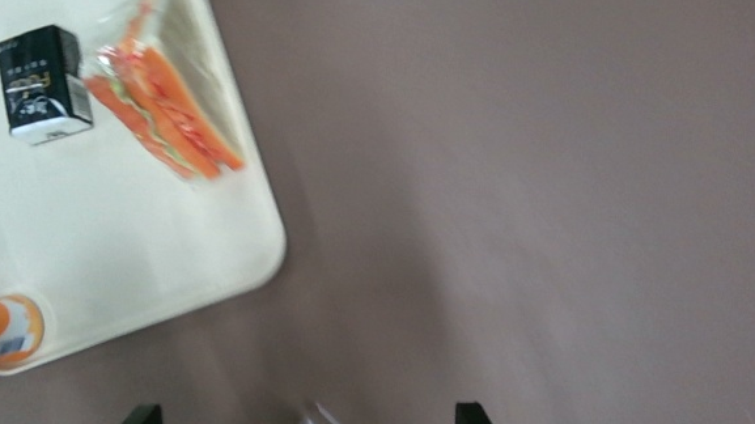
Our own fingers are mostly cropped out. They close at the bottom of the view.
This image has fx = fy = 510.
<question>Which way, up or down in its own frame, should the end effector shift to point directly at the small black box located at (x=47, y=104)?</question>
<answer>In the gripper's frame, pointing straight at the small black box located at (x=47, y=104) requires the gripper to move up.</answer>
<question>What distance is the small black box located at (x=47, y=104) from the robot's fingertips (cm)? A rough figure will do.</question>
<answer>The small black box located at (x=47, y=104) is 33 centimeters away.</answer>
